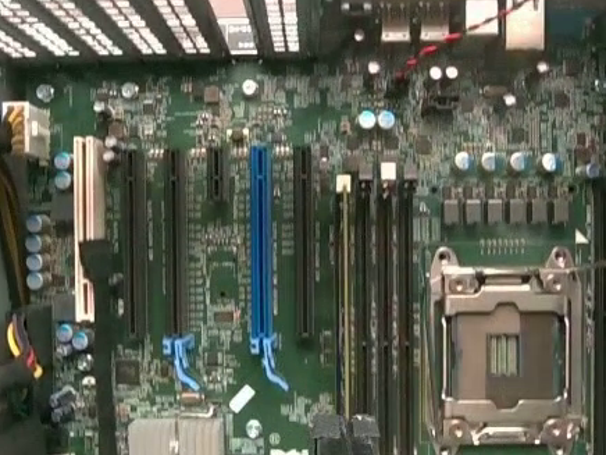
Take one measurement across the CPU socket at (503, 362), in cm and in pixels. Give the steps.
Real span: about 8.4 cm
Edge pixels: (503, 267), (503, 444)
Span in pixels = 444 - 267 = 177 px
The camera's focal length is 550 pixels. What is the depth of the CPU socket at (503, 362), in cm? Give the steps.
Depth = focal length * real span / span in pixels = 550 * 8.4 / 177 = 26.1 cm
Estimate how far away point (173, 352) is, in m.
0.253
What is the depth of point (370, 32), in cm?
25.8
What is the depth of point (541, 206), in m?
0.255
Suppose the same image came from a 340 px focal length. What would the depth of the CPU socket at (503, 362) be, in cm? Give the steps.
Depth = focal length * real span / span in pixels = 340 * 8.4 / 177 = 16.1 cm
